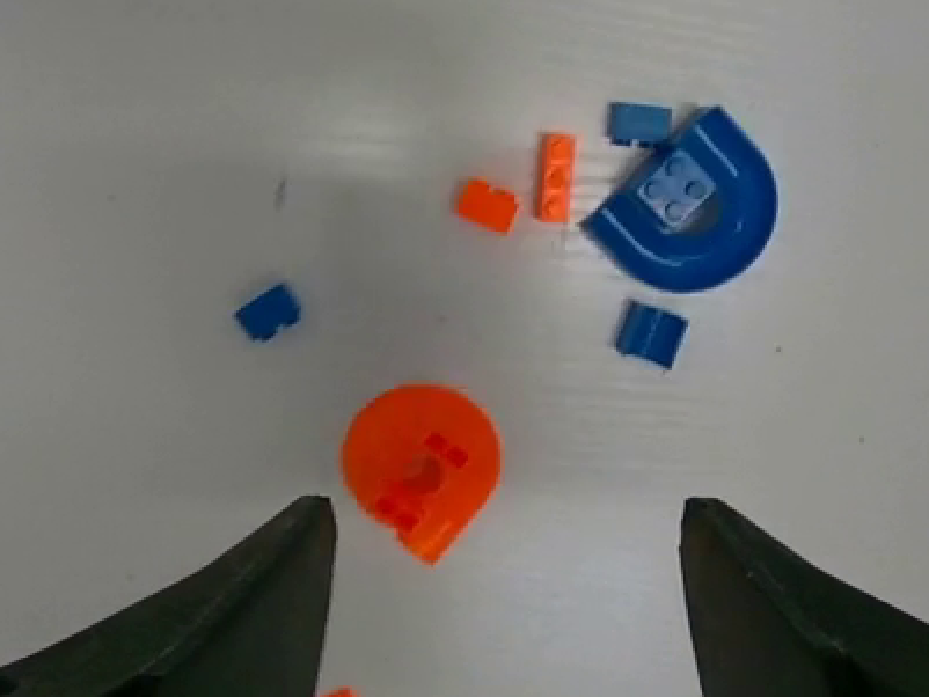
1. Which is nearer the left edge of the frame, the orange disc at (420, 457) or the small blue brick at (652, 334)?
A. the small blue brick
B. the orange disc
B
2. If this image were a map with north pointing down, which of the blue lego at (693, 218) or the small blue brick at (652, 334) would lie further north?
A. the blue lego
B. the small blue brick
B
3. If the frame were rotated by two half-turns, where would the orange disc at (420, 457) sit relative to the small blue brick at (652, 334), left or right?
A. right
B. left
B
4. Which of the orange disc at (420, 457) or the blue lego at (693, 218) survives longer if the picture is cropped upward from its bottom?
A. the blue lego
B. the orange disc
A
